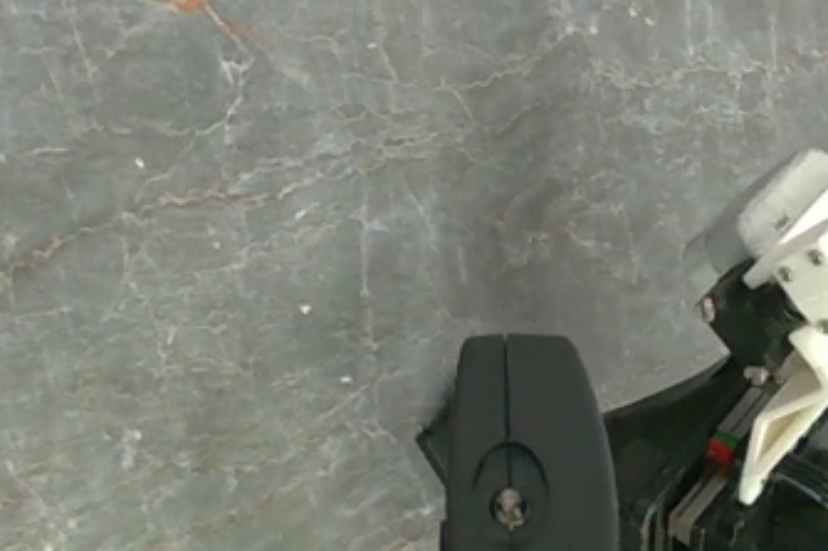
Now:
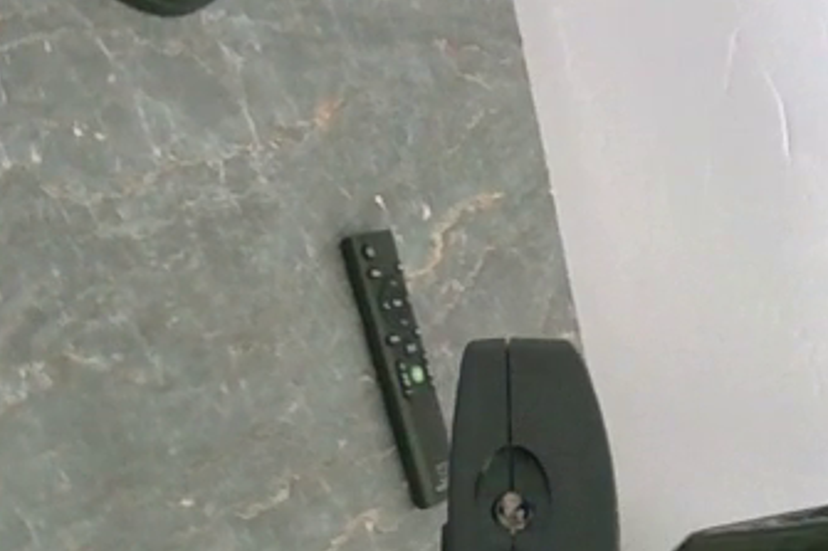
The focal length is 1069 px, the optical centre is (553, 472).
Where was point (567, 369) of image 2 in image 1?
moved
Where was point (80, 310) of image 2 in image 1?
[589, 190]
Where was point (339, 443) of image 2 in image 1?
hidden
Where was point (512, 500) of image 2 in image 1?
moved
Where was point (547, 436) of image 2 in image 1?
moved
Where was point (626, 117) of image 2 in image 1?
out of view
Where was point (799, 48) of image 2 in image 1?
out of view
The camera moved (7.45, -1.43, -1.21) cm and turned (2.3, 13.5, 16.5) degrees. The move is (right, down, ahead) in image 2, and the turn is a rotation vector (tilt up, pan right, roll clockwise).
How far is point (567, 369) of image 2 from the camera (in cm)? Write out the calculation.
Same point in image 1: it moved, so can't triangulate
Depth: about 8.9 cm
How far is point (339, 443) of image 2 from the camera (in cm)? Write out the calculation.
Same point in image 1: hidden, so can't triangulate
Depth: about 54.1 cm
